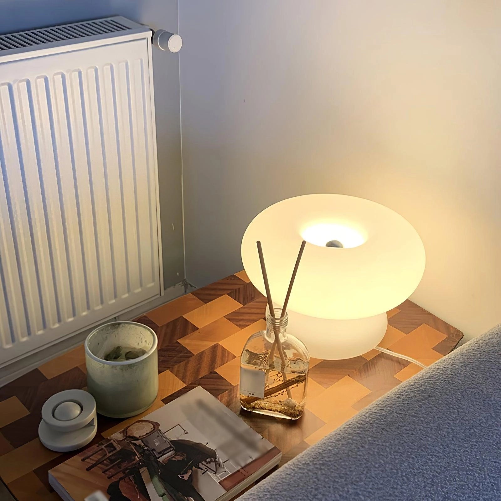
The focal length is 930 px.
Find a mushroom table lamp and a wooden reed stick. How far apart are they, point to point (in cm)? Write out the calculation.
Mushroom table lamp: pixel (336, 268), depth ~ 117.0 cm
Wooden reed stick: pixel (272, 315), depth ~ 114.8 cm
Gap in the image plane ~ 9.8 cm
Depth gap = 117.0 - 114.8 = 2.2 cm
Total distance = sqrt(gap in the image plane**2 + depth gap**2) = sqrt(9.8**2 + 2.2**2) = 10.0 cm
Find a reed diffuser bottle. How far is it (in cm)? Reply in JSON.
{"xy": [274, 371], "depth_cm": 117.4}
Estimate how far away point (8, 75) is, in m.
1.359
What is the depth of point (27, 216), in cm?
150.1
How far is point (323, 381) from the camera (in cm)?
126.2
